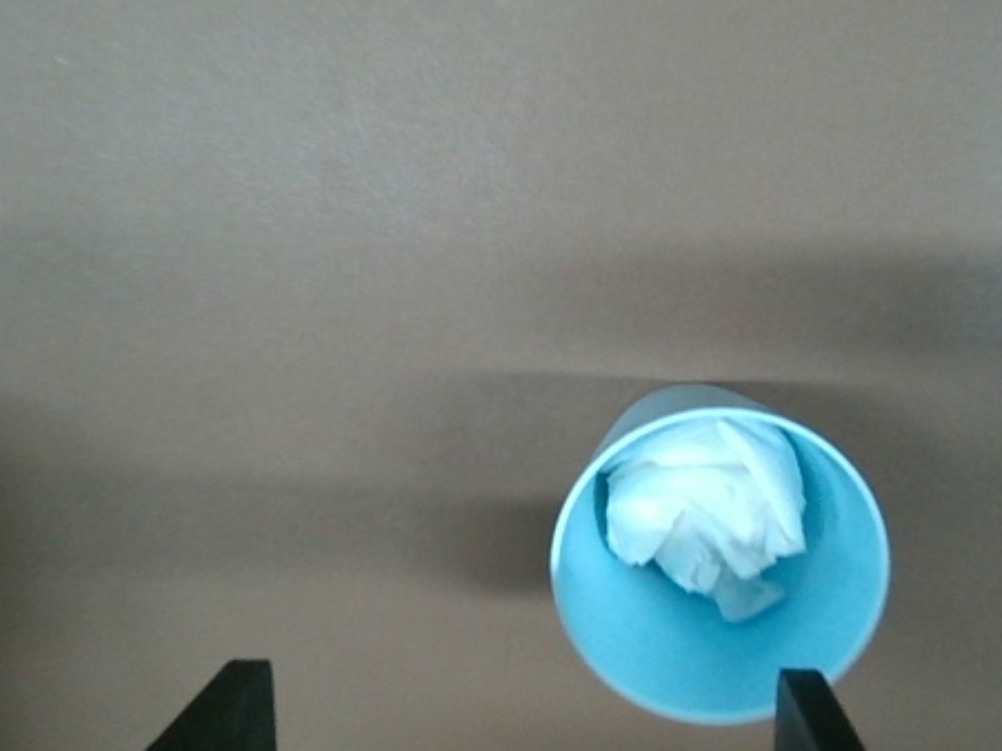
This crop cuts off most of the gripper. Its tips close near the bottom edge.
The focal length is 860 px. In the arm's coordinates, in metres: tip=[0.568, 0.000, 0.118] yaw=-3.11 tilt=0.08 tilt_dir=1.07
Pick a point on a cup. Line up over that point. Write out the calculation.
Cup: pixel (654, 641)
Going straight down, the gripper lands at: (564, 521)
Gap right in the picture: about 0.028 m
Gap up in the picture: about -0.016 m
Picture right, in the arm's axes = (cos(yaw), sin(yaw)) = (cos(-3.11), sin(-3.11)) = (-1.000, -0.032)
Picture up, in the arm's axes = (-sin(yaw), cos(yaw)) = (0.032, -1.000)
Move = gap right * picture right + gap up * picture up = 0.028 * (-1.000, -0.032) + (-0.016) * (0.032, -1.000) = (-0.029, 0.015) m
Target = tip + move = (0.568, 0.000) + (-0.029, 0.015) = (0.539, 0.015) m
Length of the move = sqrt((-0.029)^2 + 0.015^2) = 0.033 m
Lined up before moving (within 0.02 m)? 0.033 >= 0.02, so no
